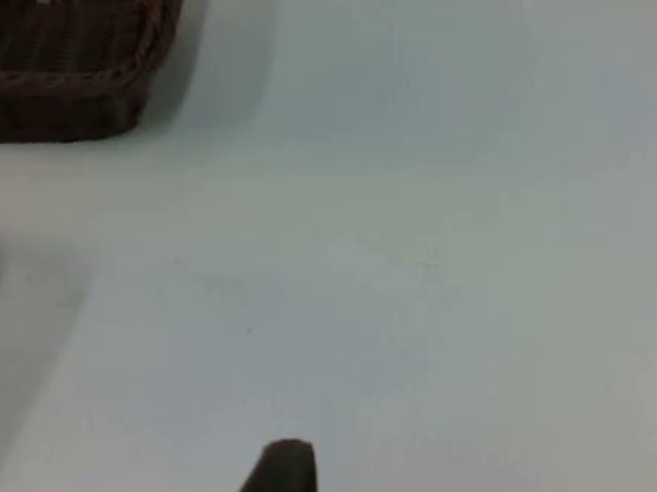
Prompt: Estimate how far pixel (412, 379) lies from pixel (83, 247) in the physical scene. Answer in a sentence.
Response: Taking depth into account, pixel (83, 247) and pixel (412, 379) are 20.6 centimetres apart.

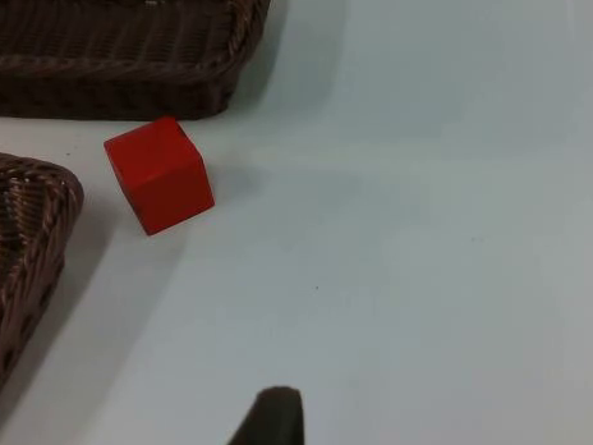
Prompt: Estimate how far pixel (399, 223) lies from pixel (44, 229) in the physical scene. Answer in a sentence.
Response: Taking depth into account, pixel (44, 229) and pixel (399, 223) are 21.5 centimetres apart.

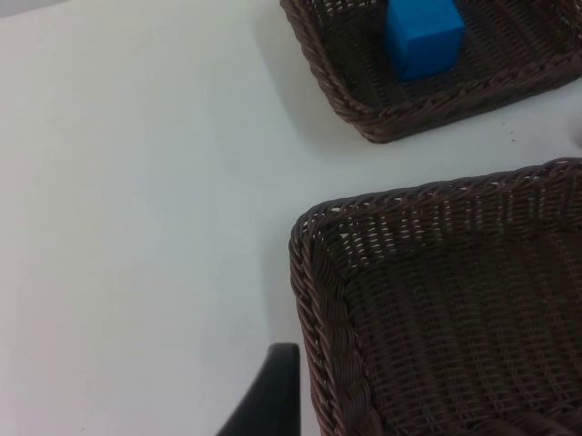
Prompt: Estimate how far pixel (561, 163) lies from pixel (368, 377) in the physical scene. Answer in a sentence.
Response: Taking depth into account, pixel (368, 377) and pixel (561, 163) are 20.4 centimetres apart.

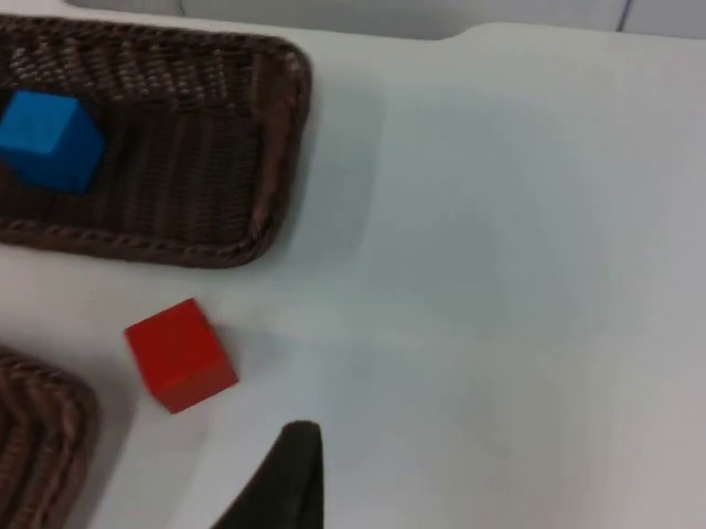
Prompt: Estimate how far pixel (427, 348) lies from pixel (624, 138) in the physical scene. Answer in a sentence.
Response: Taking depth into account, pixel (624, 138) and pixel (427, 348) are 23.7 centimetres apart.

